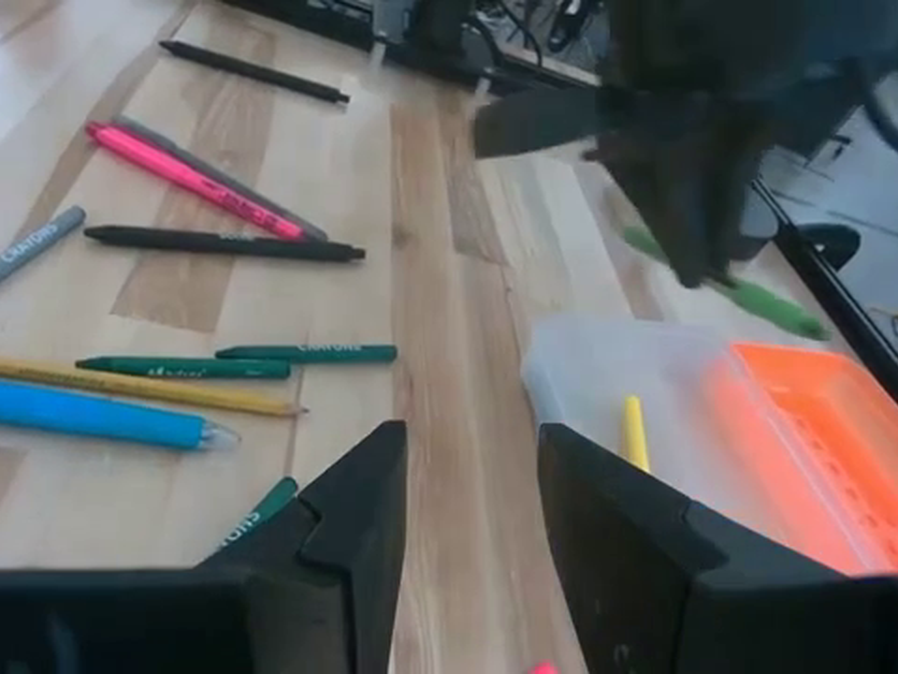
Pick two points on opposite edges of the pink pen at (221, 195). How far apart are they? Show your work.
Physical span ~ 14.2 cm
Opposite edges: (89, 126), (302, 238)
Apparent span = sqrt((302 - 89)**2 + (238 - 126)**2) = 241 px
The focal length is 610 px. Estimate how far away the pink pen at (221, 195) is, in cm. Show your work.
Depth = focal length * physical span / apparent span = 610 * 14.2 / 241 = 35.9 cm
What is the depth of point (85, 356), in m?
0.254
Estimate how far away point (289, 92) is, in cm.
47.3
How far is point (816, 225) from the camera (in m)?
0.589
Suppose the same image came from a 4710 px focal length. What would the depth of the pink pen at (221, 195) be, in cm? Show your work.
Depth = focal length * physical span / apparent span = 4710 * 14.2 / 241 = 277.5 cm
